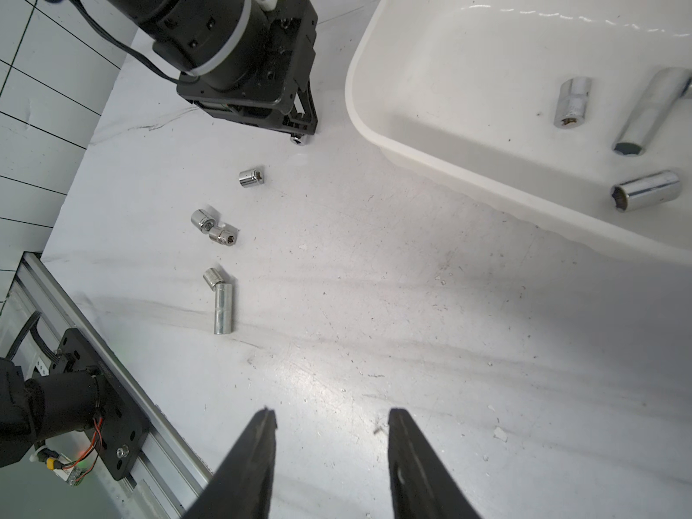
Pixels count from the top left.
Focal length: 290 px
Tell me how far it is between the surface at (76, 328) and the surface at (312, 240). (in cm) A rough figure will do. Format: JSON
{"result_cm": 38}

Under 60 cm from the camera, the surface at (139, 484)? Format: JSON
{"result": true}

Let me know the depth of the surface at (613, 334). (in cm) A rough figure will do. Format: JSON
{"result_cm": 19}

Compute the depth of the surface at (312, 240) in camera coordinates. (in cm) A rough figure will do. Format: JSON
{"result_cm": 28}

Would you say the surface at (440, 496) or the surface at (520, 174) is farther from the camera? Format: JSON
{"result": "surface at (520, 174)"}

Distance of the surface at (76, 328) from the lens? (in cm) A rough figure will do. Format: JSON
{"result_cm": 39}

